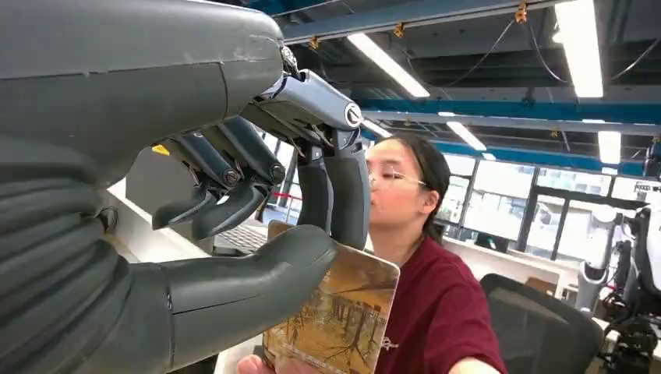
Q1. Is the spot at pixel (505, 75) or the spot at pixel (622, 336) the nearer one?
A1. spot at pixel (622, 336)

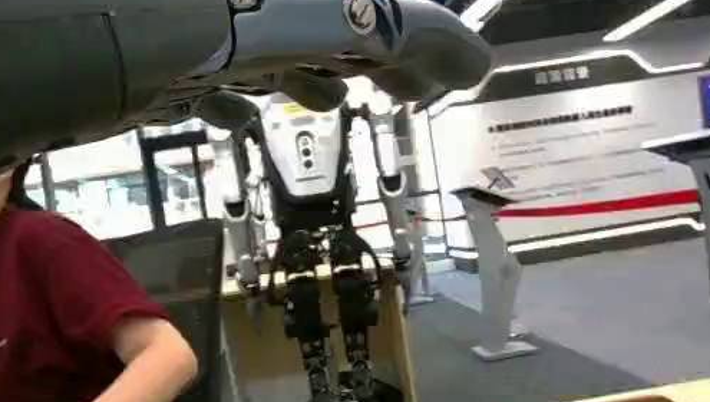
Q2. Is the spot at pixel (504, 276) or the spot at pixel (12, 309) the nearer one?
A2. spot at pixel (12, 309)

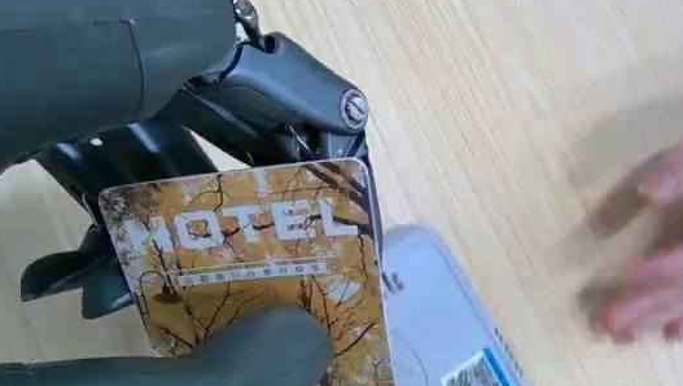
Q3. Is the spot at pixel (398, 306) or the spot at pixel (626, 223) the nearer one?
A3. spot at pixel (398, 306)

